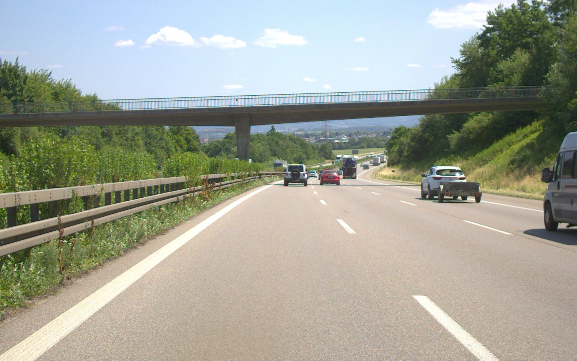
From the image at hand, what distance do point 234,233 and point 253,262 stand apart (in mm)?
6370

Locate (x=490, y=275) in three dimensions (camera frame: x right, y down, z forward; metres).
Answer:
(2.86, 1.37, 14.45)

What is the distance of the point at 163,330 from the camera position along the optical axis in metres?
9.37

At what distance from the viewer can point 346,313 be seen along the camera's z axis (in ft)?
34.5

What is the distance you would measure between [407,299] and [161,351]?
4.19m

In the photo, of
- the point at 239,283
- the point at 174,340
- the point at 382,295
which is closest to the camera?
the point at 174,340

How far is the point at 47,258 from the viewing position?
13116 millimetres

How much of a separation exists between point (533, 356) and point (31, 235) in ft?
24.4

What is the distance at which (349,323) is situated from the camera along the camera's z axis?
9.80 metres

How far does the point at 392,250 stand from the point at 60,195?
5.93 m

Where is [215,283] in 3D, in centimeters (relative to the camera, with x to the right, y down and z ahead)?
(-89, 134, 1295)

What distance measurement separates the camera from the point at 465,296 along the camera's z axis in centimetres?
1195

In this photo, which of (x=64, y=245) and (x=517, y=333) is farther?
(x=64, y=245)

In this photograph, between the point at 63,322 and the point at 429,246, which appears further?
the point at 429,246

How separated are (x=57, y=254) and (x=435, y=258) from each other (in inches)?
249

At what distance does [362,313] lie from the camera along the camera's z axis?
34.3 ft

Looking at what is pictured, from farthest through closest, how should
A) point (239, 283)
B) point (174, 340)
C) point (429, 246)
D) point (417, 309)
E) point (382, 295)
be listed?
point (429, 246)
point (239, 283)
point (382, 295)
point (417, 309)
point (174, 340)

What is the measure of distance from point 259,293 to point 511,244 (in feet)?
30.1

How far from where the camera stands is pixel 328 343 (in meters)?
8.75

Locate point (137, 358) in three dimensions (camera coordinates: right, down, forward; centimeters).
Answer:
(-116, 140, 803)

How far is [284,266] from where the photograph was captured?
50.0ft

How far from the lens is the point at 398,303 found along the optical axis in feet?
36.8

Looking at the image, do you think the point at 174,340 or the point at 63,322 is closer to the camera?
the point at 174,340
